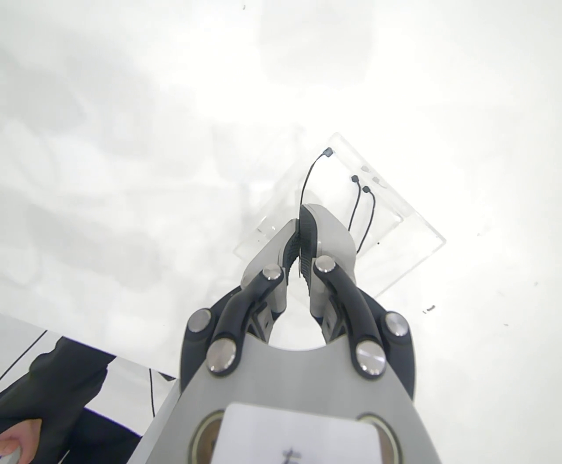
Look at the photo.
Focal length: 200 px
Measure how far the spot at pixel (x=203, y=270) and the spot at pixel (x=326, y=84) are from each other. In millimetres, please.
around 175 mm

please estimate depth for the spot at pixel (x=203, y=270)
In millimetres, please.
around 173 mm

Which sits further from the lens, the spot at pixel (x=120, y=313) or the spot at pixel (x=465, y=96)?
the spot at pixel (x=120, y=313)

Which of the spot at pixel (x=326, y=84) or the spot at pixel (x=389, y=198) is the shorter distance from the camera?
the spot at pixel (x=326, y=84)

What distance separates the spot at pixel (x=95, y=283) from the camera? In millimetres, please.
around 179 mm

Please give distance of the spot at pixel (x=95, y=283) from the spot at pixel (x=83, y=325). In millimetres, please.
around 57 mm

What's the depth of the spot at pixel (x=83, y=325) in this frame? In millimetres, please.
around 194 mm

